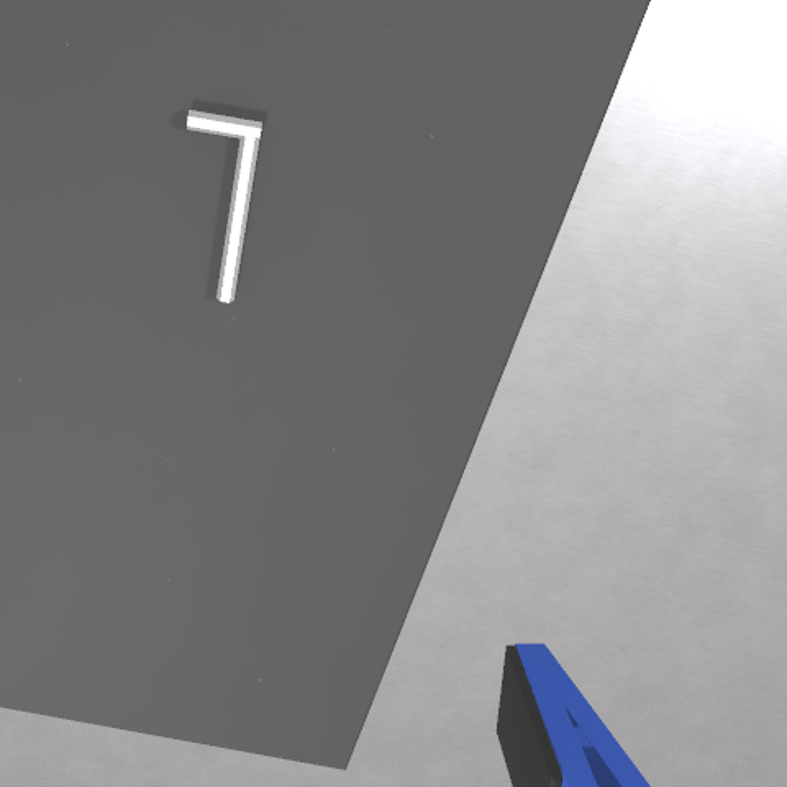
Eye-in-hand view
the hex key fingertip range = 279 millimeters
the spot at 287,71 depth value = 371 millimeters
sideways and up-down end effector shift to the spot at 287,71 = Right 14 millimeters, up 64 millimeters
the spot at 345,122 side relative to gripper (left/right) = Right
